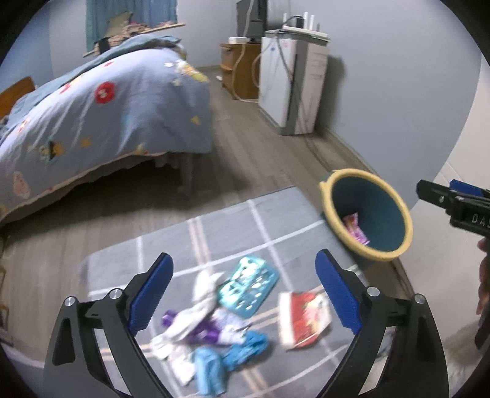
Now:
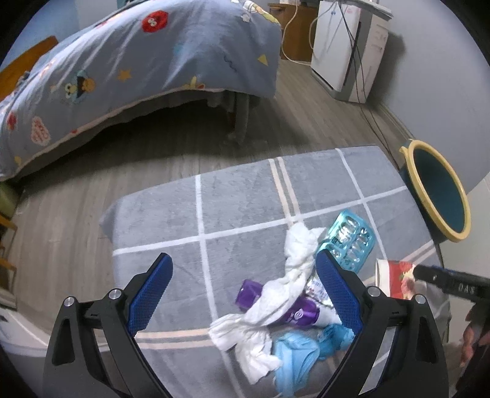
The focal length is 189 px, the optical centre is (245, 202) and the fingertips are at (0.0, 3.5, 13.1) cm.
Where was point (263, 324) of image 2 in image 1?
[177, 340]
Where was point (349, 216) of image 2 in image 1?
[251, 260]
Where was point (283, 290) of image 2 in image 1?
[188, 317]
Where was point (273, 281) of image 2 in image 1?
[183, 311]
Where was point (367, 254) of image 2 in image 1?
[268, 289]
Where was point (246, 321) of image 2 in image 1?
[167, 338]
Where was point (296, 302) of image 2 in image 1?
[198, 326]
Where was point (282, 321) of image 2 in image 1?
[191, 339]
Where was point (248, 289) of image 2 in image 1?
[168, 317]
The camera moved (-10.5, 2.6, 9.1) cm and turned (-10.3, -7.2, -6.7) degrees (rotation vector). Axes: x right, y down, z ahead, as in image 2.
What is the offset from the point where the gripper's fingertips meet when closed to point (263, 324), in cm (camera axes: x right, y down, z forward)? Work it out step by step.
Same point in image 1: (177, 340)
Lens distortion: too large to triangulate
Depth by eye ~ 15.6 cm
Right of the camera ~ 1.8 cm
Down from the camera ~ 11.9 cm
From the fingertips = (right, down, depth) - fingertips = (1.8, 11.9, 15.6) - (0.0, 3.5, 13.1) = (1.8, 8.4, 2.5) cm
Is that point where the fingertips would close? no
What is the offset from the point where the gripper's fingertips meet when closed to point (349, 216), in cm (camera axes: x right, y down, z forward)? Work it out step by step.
Same point in image 1: (251, 260)
Lens distortion: too large to triangulate
Depth by eye ~ 23.7 cm
Right of the camera ~ 14.7 cm
Down from the camera ~ 2.0 cm
From the fingertips = (right, down, depth) - fingertips = (14.7, 2.0, 23.7) - (0.0, 3.5, 13.1) = (14.7, -1.5, 10.6) cm
Is that point where the fingertips would close? no
